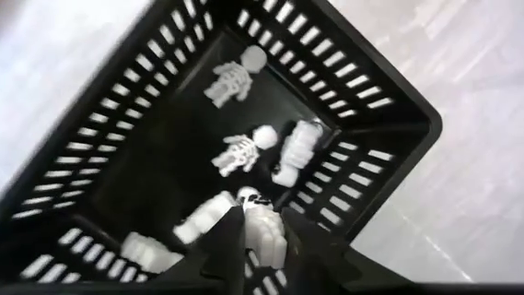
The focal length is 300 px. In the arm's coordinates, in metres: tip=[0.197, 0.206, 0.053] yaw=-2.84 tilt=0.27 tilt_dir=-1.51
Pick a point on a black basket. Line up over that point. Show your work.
Black basket: pixel (120, 175)
Where the gripper would land: (264, 220)
Error right in the image ≈ -0.067 m
Error up in the image ≈ 0.013 m
Image right, in the arm's axes = (cos(yaw), sin(yaw)) = (cos(-2.84), sin(-2.84)) = (-0.955, -0.297)
Image up, in the arm's axes = (-sin(yaw), cos(yaw)) = (0.297, -0.955)
Move = error right × image right + error up × image up = -0.067 × (-0.955, -0.297) + 0.013 × (0.297, -0.955) = (0.068, 0.007) m
New position = tip + move = (0.197, 0.206) + (0.068, 0.007) = (0.265, 0.213) m
Distance to move = √(0.068² + 0.007²) = 0.068 m
Lined up before the move (within 0.02 m)? 0.068 ≥ 0.02, so no
